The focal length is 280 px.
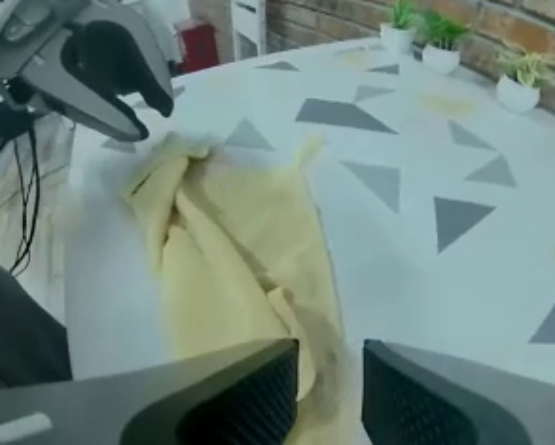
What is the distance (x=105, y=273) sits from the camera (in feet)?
0.666

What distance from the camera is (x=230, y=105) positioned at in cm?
34.8

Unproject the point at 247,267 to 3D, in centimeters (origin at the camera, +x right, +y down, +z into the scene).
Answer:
(-2.0, 3.0, 18.8)

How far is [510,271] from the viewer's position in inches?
6.38

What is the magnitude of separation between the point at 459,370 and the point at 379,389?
0.109 ft

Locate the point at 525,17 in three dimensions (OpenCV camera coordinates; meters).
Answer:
(0.348, -0.298, 0.254)

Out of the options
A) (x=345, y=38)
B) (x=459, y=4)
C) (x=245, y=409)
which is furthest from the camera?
(x=345, y=38)

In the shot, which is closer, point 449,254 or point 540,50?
point 449,254

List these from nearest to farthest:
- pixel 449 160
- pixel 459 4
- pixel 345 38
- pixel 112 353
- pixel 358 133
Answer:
pixel 112 353
pixel 449 160
pixel 358 133
pixel 459 4
pixel 345 38

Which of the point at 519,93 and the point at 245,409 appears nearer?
the point at 245,409

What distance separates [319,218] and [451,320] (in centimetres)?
11.8

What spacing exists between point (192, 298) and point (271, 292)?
52mm

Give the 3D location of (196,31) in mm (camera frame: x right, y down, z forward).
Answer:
(-549, -1180, 1573)

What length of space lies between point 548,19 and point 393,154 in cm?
33.2

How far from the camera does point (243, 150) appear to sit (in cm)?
28.1

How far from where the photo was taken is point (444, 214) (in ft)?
0.663

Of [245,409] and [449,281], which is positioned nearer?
[245,409]

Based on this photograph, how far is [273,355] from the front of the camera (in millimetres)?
100

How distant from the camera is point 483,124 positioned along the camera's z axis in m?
0.281

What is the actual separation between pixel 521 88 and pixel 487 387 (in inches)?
15.56

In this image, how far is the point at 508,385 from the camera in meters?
0.060

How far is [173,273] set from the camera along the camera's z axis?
0.197 m

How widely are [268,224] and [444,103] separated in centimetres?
29.5
